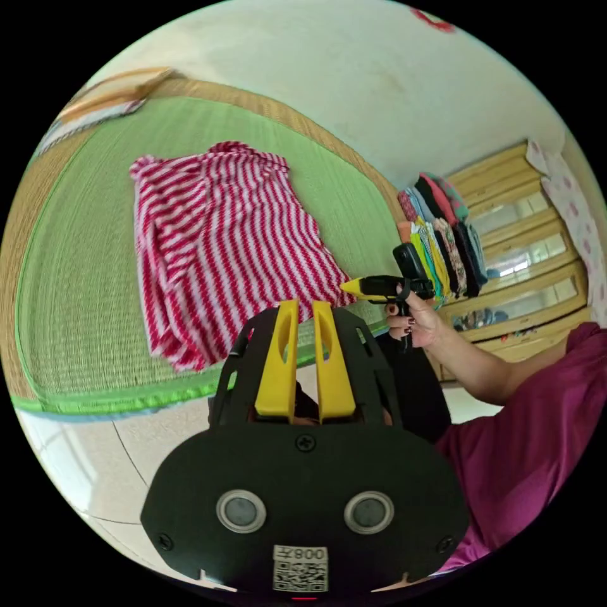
Depth of the surface at (300, 151) from the viewer? Answer: Approx. 52.7 centimeters
What distance is the surface at (404, 226) from the camera at? Answer: Approx. 95.4 centimeters
Not the pixel distance, the real one: how far is the surface at (188, 347) from the surface at (300, 151)? Answer: Approx. 73.9 centimeters
Which is the far one, the surface at (208, 326) or the surface at (392, 451)? Answer: The surface at (208, 326)
I need the actual distance from the surface at (404, 226) to the surface at (208, 326), not the on-screen one. Answer: Approx. 118.0 centimeters
Determine the distance from the surface at (227, 171) to the surface at (392, 451). Answer: Approx. 47.1 centimeters
